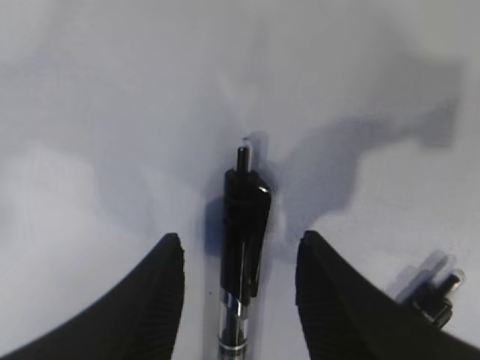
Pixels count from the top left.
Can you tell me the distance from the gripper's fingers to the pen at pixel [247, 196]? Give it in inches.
Around 0.6 inches
